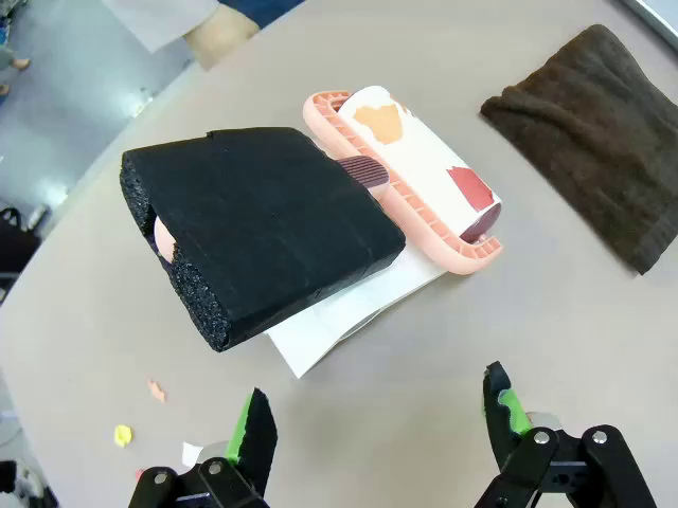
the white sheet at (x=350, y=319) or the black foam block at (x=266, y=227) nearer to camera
black foam block
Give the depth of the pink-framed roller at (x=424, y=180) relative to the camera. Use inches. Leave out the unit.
7.5
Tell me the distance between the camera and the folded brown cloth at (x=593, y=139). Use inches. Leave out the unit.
8.6
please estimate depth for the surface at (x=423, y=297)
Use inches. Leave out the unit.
9.3
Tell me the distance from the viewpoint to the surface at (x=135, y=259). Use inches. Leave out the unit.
11.2
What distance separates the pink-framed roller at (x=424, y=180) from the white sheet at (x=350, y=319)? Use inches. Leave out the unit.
3.1
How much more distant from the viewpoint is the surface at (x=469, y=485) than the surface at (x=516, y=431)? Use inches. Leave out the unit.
4.8
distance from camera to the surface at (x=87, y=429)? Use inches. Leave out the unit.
10.5
